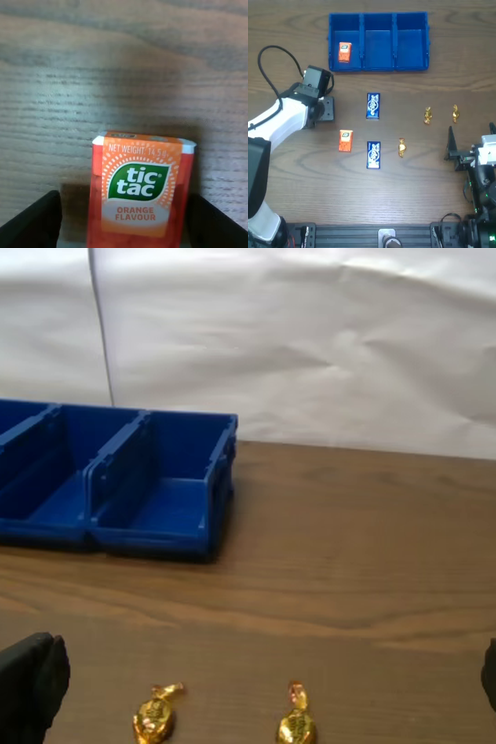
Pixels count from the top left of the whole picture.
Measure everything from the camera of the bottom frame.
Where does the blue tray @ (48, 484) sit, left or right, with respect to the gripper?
Left.
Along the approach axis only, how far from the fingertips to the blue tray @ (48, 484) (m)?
0.335 metres.
